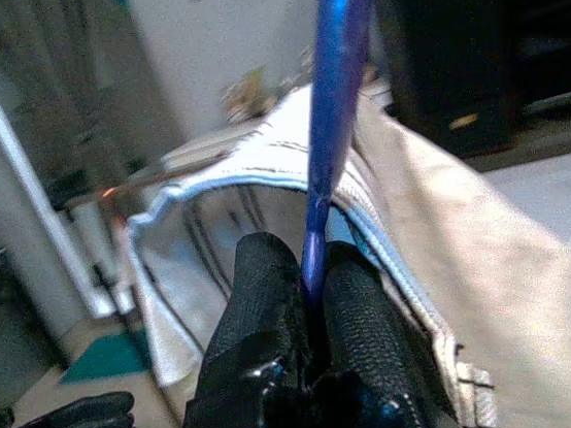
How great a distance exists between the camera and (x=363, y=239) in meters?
0.088

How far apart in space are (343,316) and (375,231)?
1.03 inches

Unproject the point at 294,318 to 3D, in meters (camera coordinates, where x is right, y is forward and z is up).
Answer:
(0.001, 0.064, -0.016)

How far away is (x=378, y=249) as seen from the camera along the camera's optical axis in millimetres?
85

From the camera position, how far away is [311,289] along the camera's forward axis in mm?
77

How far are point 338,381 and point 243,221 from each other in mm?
72

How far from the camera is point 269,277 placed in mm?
74

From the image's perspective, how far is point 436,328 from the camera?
81 millimetres

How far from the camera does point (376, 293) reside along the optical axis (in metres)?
0.070

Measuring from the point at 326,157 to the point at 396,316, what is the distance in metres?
0.028

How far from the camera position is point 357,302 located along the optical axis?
6.7 centimetres

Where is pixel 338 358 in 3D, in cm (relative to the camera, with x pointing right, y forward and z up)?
(0.8, 6.1, -2.1)

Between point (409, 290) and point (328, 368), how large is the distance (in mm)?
28

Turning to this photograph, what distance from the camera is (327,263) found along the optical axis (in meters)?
0.079

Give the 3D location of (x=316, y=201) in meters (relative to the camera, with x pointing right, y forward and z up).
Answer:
(0.006, 0.079, 0.002)

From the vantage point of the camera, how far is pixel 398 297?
8.3cm
